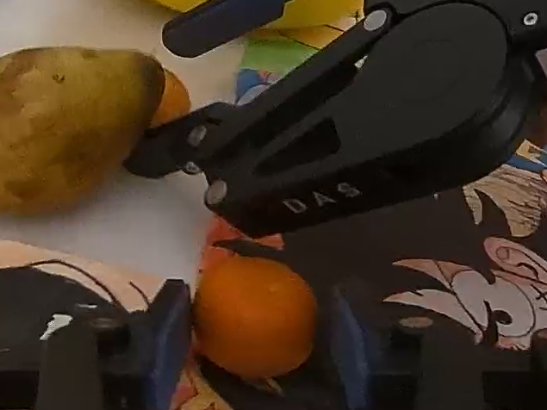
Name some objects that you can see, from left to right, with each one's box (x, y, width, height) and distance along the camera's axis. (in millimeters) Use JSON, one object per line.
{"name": "orange fruit", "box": [149, 69, 42, 59], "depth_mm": 216}
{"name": "orange fruit", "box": [193, 254, 123, 125], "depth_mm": 153}

